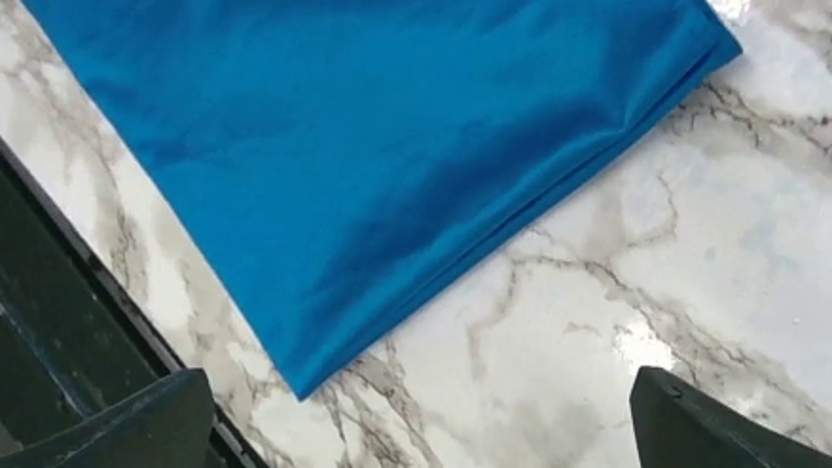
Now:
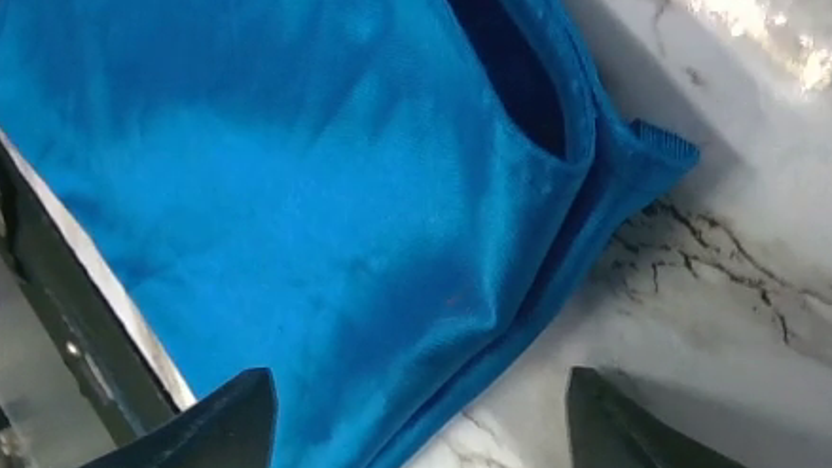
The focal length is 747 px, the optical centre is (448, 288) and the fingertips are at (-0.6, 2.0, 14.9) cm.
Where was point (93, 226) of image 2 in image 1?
[121, 112]
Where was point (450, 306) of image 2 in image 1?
[577, 132]
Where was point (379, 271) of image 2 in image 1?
[500, 125]
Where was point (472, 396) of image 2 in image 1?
[551, 206]
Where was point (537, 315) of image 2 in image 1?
[639, 129]
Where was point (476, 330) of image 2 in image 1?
[608, 135]
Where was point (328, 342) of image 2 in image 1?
[419, 186]
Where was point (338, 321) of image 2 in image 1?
[436, 168]
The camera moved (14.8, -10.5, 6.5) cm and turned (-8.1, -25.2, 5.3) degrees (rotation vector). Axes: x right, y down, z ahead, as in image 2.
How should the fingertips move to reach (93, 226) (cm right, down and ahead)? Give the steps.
Same point in image 1: (121, 112)
Lens distortion: small
Without the rotation = (121, 112) rotated by (8.1, 25.2, -5.3) degrees = (444, 31)
Parallax in x = 444 - 93 = 351 px
Pixels from centre = 444 - 448 = -4 px
Depth = (focal length * move right - pixels from centre * move ahead) / parallax = (747 * 14.8 - (-4) * 6.5) / 351 = (11055.6 - (-26)) / 351 = 11081.6 / 351 = 31.6 cm
Right of the camera: about -15.2 cm
Down from the camera: about -2.6 cm
Offset = (right, down, depth) - fingertips = (-15.2, -2.6, 31.6) - (-0.6, 2.0, 14.9) = (-14.6, -4.6, 16.7) cm
Would the fingertips close on that exact spot? no
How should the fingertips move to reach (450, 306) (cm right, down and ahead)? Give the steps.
Same point in image 1: (577, 132)
Lens distortion: small
Without the rotation = (577, 132) rotated by (8.1, 25.2, -5.3) degrees = (962, -61)
Parallax in x = 962 - 450 = 512 px
Pixels from centre = 962 - 448 = 514 px
Depth = (focal length * move right - pixels from centre * move ahead) / parallax = (747 * 14.8 - 514 * 6.5) / 512 = (11055.6 - 3341) / 512 = 7714.6 / 512 = 15.1 cm
Right of the camera = (x - centre x) * depth / focal length = (450 - 448) * 15.1 / 747 = 0.0 cm
Down from the camera = (y - centre y) * depth / focal length = (306 - 288) * 15.1 / 747 = 0.4 cm
Offset = (right, down, depth) - fingertips = (0.0, 0.4, 15.1) - (-0.6, 2.0, 14.9) = (0.6, -1.6, 0.2) cm
Would the fingertips close on that exact spot? maybe
